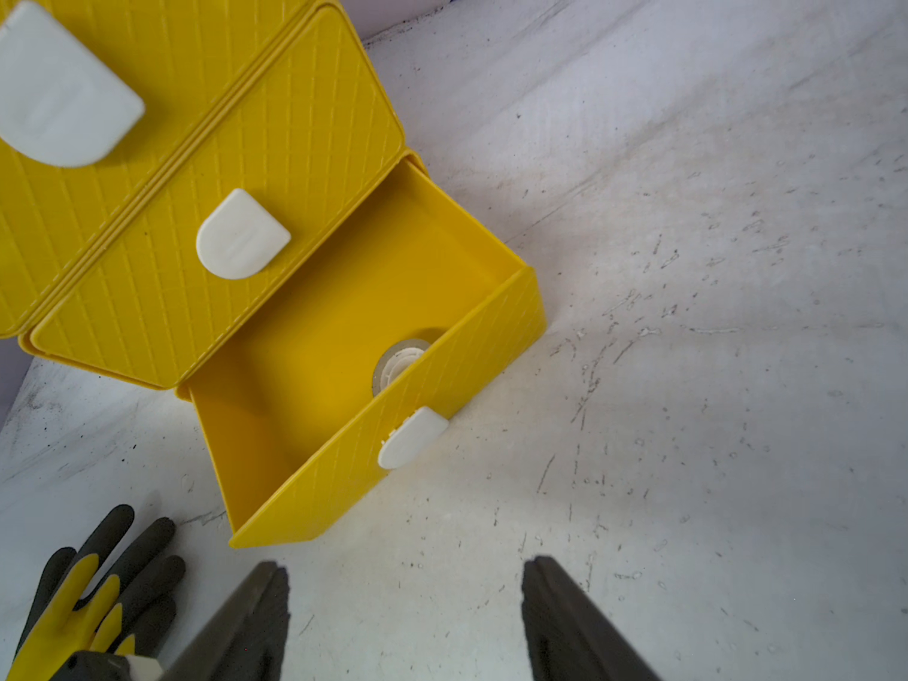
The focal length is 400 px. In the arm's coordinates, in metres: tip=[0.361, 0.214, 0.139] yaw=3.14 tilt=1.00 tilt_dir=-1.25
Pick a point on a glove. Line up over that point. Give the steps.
Glove: pixel (122, 619)
Where the gripper would land: (515, 573)
Error right in the picture ≈ -0.246 m
Error up in the picture ≈ -0.028 m
Picture right, in the arm's axes = (cos(yaw), sin(yaw)) = (cos(3.14), sin(3.14)) = (-1.000, 0.002)
Picture up, in the arm's axes = (-sin(yaw), cos(yaw)) = (-0.002, -1.000)
Move = error right × picture right + error up × picture up = -0.246 × (-1.000, 0.002) + (-0.028) × (-0.002, -1.000) = (0.246, 0.028) m
Goal = tip + move = (0.361, 0.214) + (0.246, 0.028) = (0.607, 0.242) m
Distance to move = √(0.246² + 0.028²) = 0.248 m
Lined up already (within 0.02 m)? 0.248 ≥ 0.02, so no
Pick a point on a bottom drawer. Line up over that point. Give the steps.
Bottom drawer: pixel (409, 275)
Where the gripper would land: (515, 573)
Error right in the picture ≈ -0.049 m
Error up in the picture ≈ 0.168 m
Picture right, in the arm's axes = (cos(yaw), sin(yaw)) = (cos(3.14), sin(3.14)) = (-1.000, 0.002)
Picture up, in the arm's axes = (-sin(yaw), cos(yaw)) = (-0.002, -1.000)
Move = error right × picture right + error up × picture up = -0.049 × (-1.000, 0.002) + 0.168 × (-0.002, -1.000) = (0.049, -0.168) m
Goal = tip + move = (0.361, 0.214) + (0.049, -0.168) = (0.410, 0.046) m
Distance to move = √(0.049² + (-0.168)²) = 0.175 m
Lined up already (within 0.02 m)? 0.175 ≥ 0.02, so no
